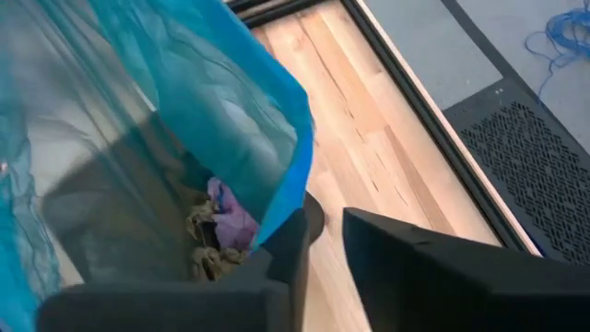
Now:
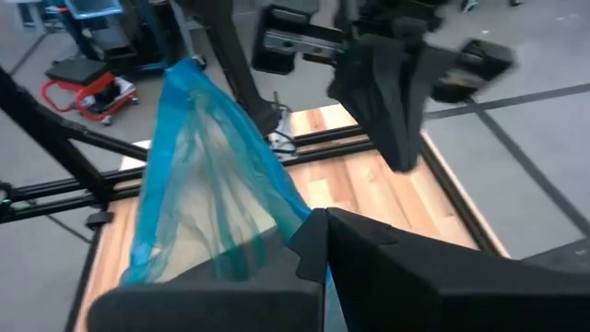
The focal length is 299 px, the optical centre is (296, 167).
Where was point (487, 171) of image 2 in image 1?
[425, 32]
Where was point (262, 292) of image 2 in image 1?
on the gripper
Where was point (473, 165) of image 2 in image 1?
[412, 27]
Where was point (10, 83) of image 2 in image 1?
out of view
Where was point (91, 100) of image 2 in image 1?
out of view
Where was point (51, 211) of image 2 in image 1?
out of view
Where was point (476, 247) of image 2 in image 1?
[404, 99]
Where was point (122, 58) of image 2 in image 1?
out of view
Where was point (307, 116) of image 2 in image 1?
out of view
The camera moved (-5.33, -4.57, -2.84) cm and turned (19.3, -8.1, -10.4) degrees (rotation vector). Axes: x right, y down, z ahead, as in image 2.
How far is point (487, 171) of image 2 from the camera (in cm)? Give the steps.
In image 1: (425, 32)
Lens distortion: small
Corrected for the turn = (425, 32) rotated by (-19.3, 8.1, 10.4) degrees = (480, 163)
Shift in y = 163 − 171 = -8 px, too small to triangulate
Depth ≈ 157.6 cm
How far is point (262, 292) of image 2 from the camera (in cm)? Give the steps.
In image 1: it moves with the camera, so can't triangulate
Depth ≈ 3.7 cm
